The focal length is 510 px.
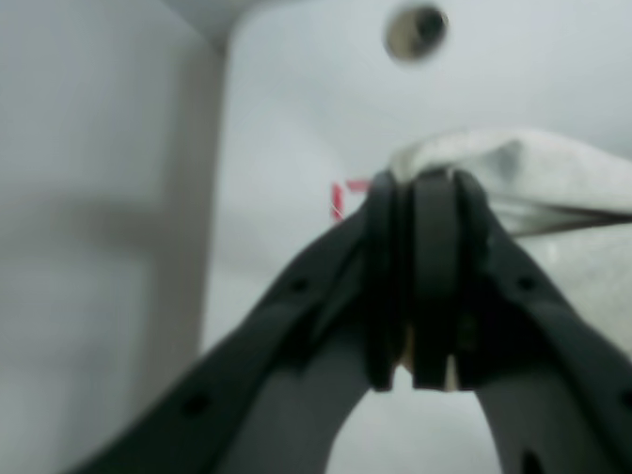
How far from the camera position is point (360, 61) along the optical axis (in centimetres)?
58.4

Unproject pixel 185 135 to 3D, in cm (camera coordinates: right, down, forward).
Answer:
(-16.0, -12.9, 70.0)

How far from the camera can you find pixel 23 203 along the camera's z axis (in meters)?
0.552

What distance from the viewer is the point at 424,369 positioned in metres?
0.098

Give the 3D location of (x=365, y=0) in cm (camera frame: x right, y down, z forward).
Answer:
(6.0, -28.1, 60.7)

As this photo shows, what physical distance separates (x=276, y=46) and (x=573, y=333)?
65.6 centimetres

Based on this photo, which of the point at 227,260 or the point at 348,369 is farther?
the point at 227,260

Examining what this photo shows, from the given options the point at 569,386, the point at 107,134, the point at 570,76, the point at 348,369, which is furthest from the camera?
the point at 107,134

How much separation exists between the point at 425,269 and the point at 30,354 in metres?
0.558

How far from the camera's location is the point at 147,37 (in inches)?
25.96

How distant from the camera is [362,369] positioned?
9.9 cm

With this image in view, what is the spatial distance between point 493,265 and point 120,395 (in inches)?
24.28

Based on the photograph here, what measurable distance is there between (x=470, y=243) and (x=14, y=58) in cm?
57.5

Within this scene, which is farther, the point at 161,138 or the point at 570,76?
the point at 161,138

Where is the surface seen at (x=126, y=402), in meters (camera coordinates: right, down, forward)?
(-0.207, 0.186, 0.630)

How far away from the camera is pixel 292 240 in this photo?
549 millimetres

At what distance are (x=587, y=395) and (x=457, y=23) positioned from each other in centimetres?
54.2

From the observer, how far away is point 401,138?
1.712 feet

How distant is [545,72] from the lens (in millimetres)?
451

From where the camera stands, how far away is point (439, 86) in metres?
0.515

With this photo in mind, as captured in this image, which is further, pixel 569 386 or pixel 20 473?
pixel 20 473

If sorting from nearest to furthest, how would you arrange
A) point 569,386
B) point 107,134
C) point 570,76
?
point 569,386 < point 570,76 < point 107,134

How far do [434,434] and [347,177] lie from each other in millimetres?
268
